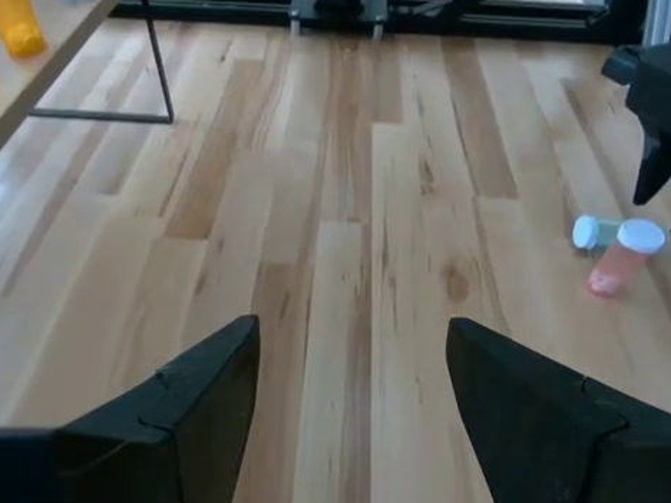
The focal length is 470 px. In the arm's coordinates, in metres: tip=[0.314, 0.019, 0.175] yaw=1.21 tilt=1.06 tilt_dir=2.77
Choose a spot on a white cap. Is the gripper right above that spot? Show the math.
White cap: at (640, 235)
Where the gripper would land: below the image
Offset right in the image ≈ 0.205 m
Offset up in the image ≈ 0.156 m
Image right, in the arm's axes = (cos(yaw), sin(yaw)) = (cos(1.21), sin(1.21)) = (0.353, 0.936)
Image up, in the arm's axes = (-sin(yaw), cos(yaw)) = (-0.936, 0.353)
Move = offset right × image right + offset up × image up = 0.205 × (0.353, 0.936) + 0.156 × (-0.936, 0.353) = (-0.074, 0.247) m
Target = tip + move = (0.314, 0.019) + (-0.074, 0.247) = (0.240, 0.266) m
Distance to move = √((-0.074)² + 0.247²) = 0.258 m
Lined up (within 0.02 m)? 0.258 ≥ 0.02, so no
